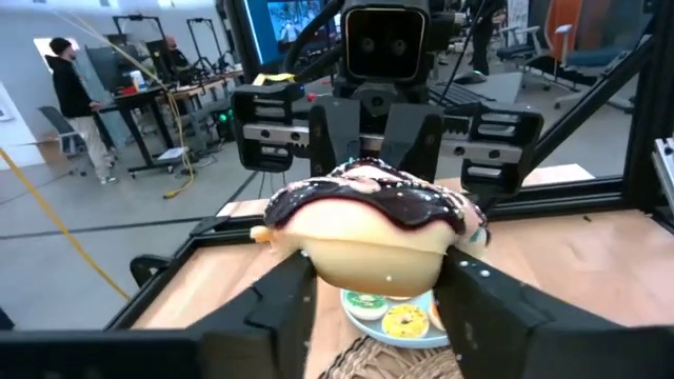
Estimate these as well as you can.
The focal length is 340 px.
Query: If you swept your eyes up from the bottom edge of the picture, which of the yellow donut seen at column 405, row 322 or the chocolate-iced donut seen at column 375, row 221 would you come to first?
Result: The yellow donut
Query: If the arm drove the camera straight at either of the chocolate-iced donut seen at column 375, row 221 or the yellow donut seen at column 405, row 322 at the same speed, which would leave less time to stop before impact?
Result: The chocolate-iced donut
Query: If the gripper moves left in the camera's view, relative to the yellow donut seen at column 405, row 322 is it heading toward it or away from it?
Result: Away from it
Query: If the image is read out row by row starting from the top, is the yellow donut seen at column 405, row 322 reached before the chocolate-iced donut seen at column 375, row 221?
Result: No
